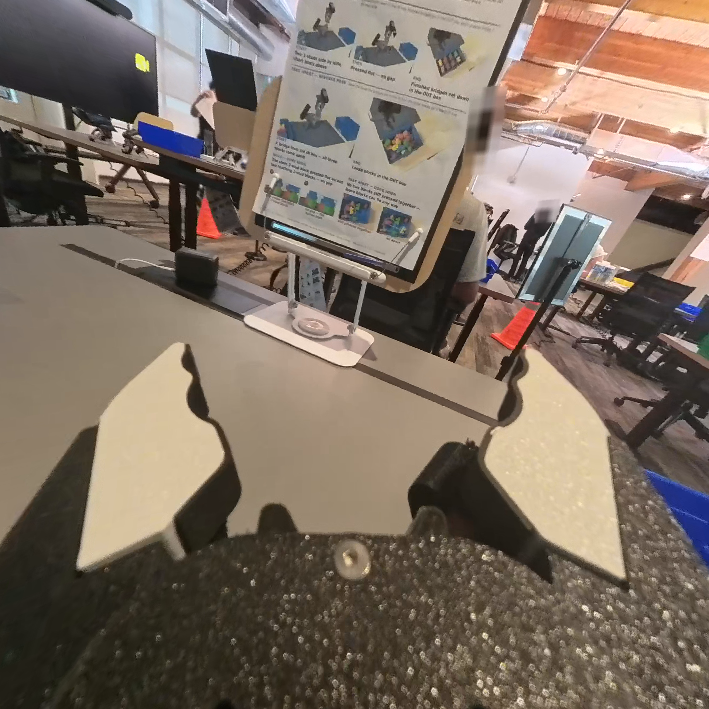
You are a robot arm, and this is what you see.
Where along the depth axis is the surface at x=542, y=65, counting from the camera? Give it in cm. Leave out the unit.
447.9

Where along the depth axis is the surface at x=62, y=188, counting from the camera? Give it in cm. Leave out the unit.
186.6

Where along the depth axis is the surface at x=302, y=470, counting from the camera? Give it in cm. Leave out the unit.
31.2

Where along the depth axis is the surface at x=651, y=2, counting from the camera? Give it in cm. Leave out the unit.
272.7

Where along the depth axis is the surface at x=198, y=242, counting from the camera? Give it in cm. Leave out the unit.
330.3

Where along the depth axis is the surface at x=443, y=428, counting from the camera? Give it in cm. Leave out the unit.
43.6

